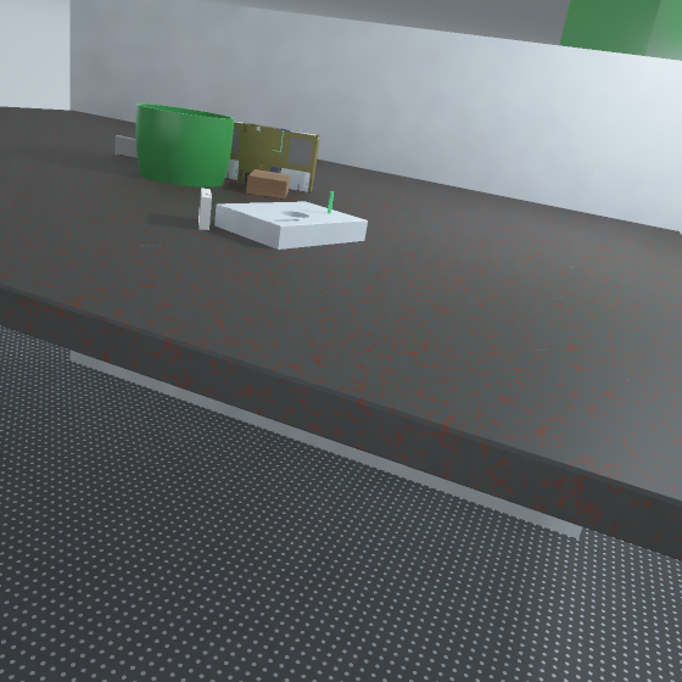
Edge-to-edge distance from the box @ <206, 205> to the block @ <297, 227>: 0.6 cm
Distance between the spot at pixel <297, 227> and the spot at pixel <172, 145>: 32.3 cm
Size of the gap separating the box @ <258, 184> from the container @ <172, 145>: 3.5 cm
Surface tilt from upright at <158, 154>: 6°
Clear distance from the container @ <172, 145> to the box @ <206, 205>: 20.8 cm
